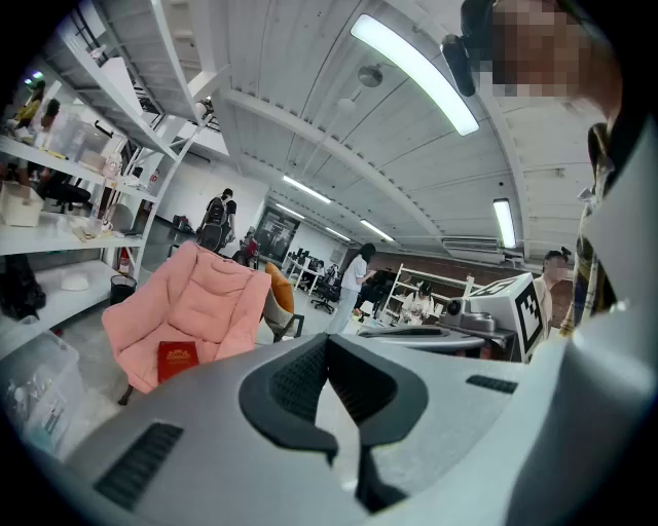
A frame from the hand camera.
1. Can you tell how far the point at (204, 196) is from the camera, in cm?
375.6 cm
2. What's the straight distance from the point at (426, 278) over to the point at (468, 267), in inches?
43.1 in
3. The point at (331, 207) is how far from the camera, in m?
4.502 m
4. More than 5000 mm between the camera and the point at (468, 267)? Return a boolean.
false
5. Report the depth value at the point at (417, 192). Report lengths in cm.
243.6 cm
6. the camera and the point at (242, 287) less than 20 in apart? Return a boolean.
false
